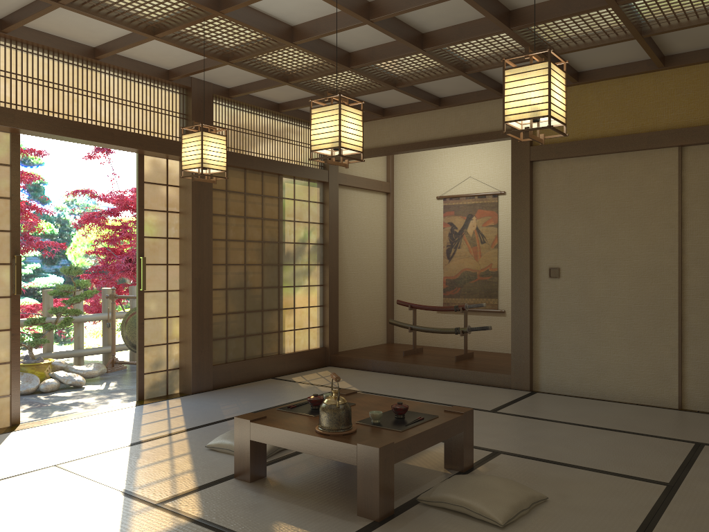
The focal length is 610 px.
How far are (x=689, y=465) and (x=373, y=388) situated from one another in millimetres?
2950

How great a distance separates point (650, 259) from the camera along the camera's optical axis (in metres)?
5.36

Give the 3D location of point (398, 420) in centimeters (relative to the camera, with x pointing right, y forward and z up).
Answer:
(24, 341, -86)

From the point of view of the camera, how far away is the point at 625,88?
18.0 feet

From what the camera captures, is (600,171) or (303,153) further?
(303,153)

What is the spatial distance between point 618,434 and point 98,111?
15.7 ft

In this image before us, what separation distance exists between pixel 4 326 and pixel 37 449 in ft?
3.68

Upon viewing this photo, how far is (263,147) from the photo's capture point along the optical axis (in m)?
6.67

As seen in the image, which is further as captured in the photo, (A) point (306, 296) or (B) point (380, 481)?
(A) point (306, 296)

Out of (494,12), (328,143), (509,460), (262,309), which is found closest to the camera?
(328,143)

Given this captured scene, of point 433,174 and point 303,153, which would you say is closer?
point 303,153

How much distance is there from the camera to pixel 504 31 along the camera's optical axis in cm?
444

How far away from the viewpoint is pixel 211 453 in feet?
13.0

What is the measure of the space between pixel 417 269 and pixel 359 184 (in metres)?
1.42

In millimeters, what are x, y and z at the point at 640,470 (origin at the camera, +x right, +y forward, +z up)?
(1693, 3631, -1206)

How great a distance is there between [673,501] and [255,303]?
14.6 ft

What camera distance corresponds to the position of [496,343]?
7.66m

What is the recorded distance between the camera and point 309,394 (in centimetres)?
577

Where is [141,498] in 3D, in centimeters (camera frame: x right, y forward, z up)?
(-111, 319, -121)

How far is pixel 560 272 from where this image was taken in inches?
229

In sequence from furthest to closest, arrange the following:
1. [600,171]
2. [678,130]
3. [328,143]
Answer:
[600,171] > [678,130] > [328,143]

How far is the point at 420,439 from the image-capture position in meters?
3.19

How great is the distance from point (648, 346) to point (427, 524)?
3383 millimetres
